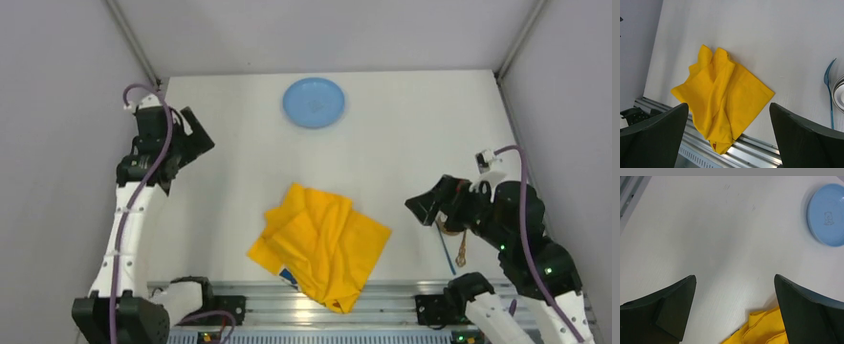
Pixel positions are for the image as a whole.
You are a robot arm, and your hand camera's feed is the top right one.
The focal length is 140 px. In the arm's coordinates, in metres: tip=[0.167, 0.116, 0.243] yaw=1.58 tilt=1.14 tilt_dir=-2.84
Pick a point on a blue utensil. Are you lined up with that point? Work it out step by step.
Blue utensil: pixel (829, 91)
Where the gripper would land if lowered vertically: (780, 107)
Offset right in the picture ≈ 0.106 m
Offset up in the picture ≈ 0.034 m
Picture right, in the arm's axes = (cos(yaw), sin(yaw)) = (cos(1.58), sin(1.58)) = (-0.009, 1.000)
Picture up, in the arm's axes = (-sin(yaw), cos(yaw)) = (-1.000, -0.009)
Move = offset right · picture right + offset up · picture up = 0.106 · (-0.009, 1.000) + 0.034 · (-1.000, -0.009) = (-0.035, 0.106) m
Target = tip + move = (0.167, 0.116) + (-0.035, 0.106) = (0.132, 0.222) m
Distance to move = √((-0.035)² + 0.106²) = 0.112 m
Lined up (within 0.02 m)? 0.112 ≥ 0.02, so no
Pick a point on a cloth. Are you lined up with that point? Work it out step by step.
Cloth: pixel (721, 94)
Where the gripper would land if lowered vertically: (780, 107)
Offset right in the picture ≈ -0.163 m
Offset up in the picture ≈ 0.041 m
Picture right, in the arm's axes = (cos(yaw), sin(yaw)) = (cos(1.58), sin(1.58)) = (-0.009, 1.000)
Picture up, in the arm's axes = (-sin(yaw), cos(yaw)) = (-1.000, -0.009)
Move = offset right · picture right + offset up · picture up = -0.163 · (-0.009, 1.000) + 0.041 · (-1.000, -0.009) = (-0.040, -0.163) m
Target = tip + move = (0.167, 0.116) + (-0.040, -0.163) = (0.127, -0.047) m
Distance to move = √((-0.040)² + (-0.163)²) = 0.168 m
Lined up (within 0.02 m)? 0.168 ≥ 0.02, so no
